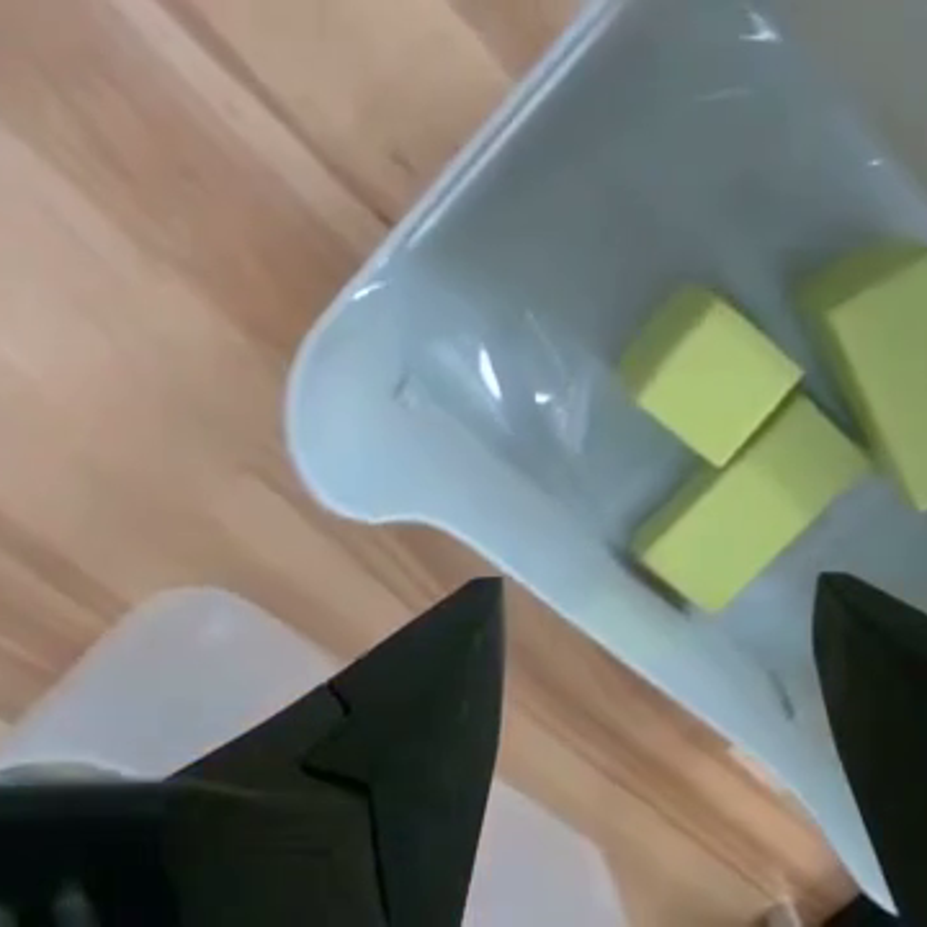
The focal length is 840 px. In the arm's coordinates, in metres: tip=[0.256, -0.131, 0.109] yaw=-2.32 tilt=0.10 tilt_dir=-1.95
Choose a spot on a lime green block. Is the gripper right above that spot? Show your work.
Lime green block: at (709, 374)
Spot straight below the gripper: (589, 392)
Gap right in the image ≈ 0.024 m
Gap up in the image ≈ 0.010 m
Image right, in the arm's axes = (cos(yaw), sin(yaw)) = (cos(-2.32), sin(-2.32)) = (-0.681, -0.732)
Image up, in the arm's axes = (-sin(yaw), cos(yaw)) = (0.732, -0.681)
Move = gap right * image right + gap up * image up = 0.024 * (-0.681, -0.732) + 0.010 * (0.732, -0.681) = (-0.009, -0.024) m
New position = tip + move = (0.256, -0.131) + (-0.009, -0.024) = (0.247, -0.155) m
Length of the move = sqrt((-0.009)^2 + (-0.024)^2) = 0.026 m
Lined up (within 0.02 m)? 0.026 >= 0.02, so no
